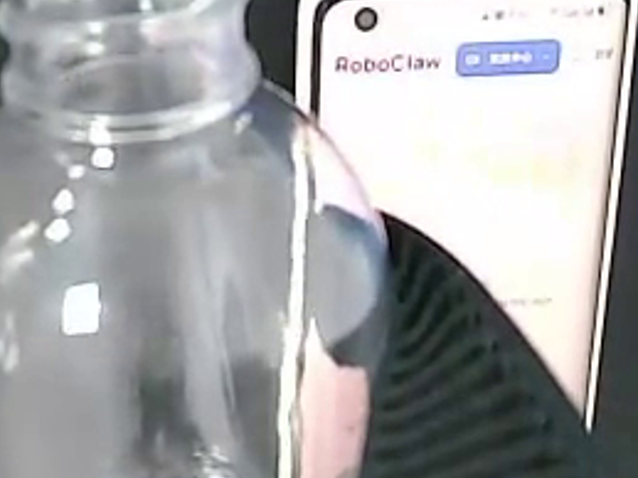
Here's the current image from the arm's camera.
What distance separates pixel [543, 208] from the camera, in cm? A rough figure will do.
I'd say 25 cm.
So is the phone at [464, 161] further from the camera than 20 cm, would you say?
yes
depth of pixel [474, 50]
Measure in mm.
About 229 mm.
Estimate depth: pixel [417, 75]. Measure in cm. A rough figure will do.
About 23 cm.
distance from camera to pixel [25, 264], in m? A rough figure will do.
0.11 m or so.
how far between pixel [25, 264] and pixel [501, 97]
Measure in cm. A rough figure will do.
The distance is about 15 cm.
